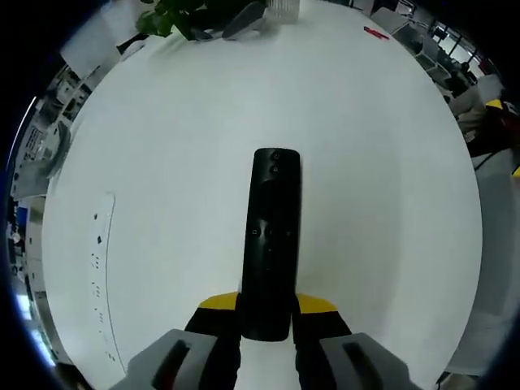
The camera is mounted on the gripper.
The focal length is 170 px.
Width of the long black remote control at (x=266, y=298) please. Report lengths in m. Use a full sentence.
Width-wise, the long black remote control at (x=266, y=298) comes in at 0.035 metres.
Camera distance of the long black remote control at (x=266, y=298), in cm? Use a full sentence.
The long black remote control at (x=266, y=298) has a depth from the camera of 10.3 centimetres.
